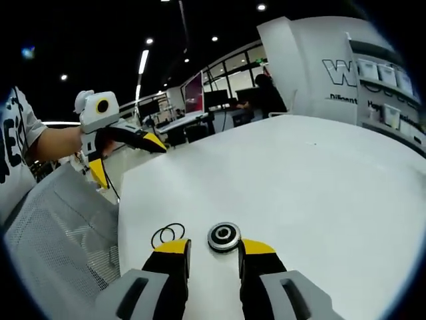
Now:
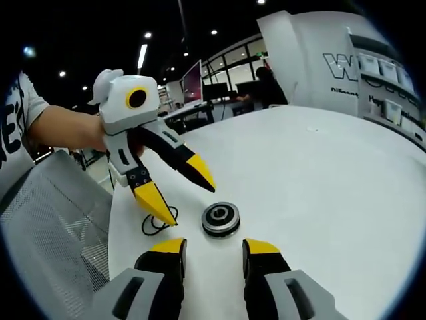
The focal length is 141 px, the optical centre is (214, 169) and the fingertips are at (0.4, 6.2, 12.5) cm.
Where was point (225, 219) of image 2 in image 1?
[228, 238]
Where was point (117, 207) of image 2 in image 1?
[125, 220]
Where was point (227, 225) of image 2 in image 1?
[230, 244]
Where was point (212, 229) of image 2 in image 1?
[216, 246]
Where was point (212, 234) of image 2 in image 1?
[216, 250]
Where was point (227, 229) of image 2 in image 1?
[229, 247]
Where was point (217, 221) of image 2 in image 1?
[221, 239]
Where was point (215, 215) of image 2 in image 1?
[219, 235]
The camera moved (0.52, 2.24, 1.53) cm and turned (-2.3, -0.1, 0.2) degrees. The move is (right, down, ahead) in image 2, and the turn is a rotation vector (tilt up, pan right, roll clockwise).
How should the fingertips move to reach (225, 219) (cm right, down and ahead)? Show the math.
Match in image 1: (228, 238)
Lens distortion: too large to triangulate
Estimated depth ≈ 13.7 cm
Right of the camera ≈ 1.2 cm
Down from the camera ≈ 5.1 cm
From the fingertips = (right, down, depth) − fingertips = (1.2, 5.1, 13.7) − (0.4, 6.2, 12.5) = (0.8, -1.1, 1.2) cm
Would closing now pinch that exact spot? maybe
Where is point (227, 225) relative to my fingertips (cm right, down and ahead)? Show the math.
Match in image 1: (230, 244)
Lens distortion: too large to triangulate
Estimated depth ≈ 13.2 cm
Right of the camera ≈ 1.3 cm
Down from the camera ≈ 5.6 cm
From the fingertips = (right, down, depth) − fingertips = (1.3, 5.6, 13.2) − (0.4, 6.2, 12.5) = (0.9, -0.6, 0.7) cm
Would closing now pinch that exact spot? maybe
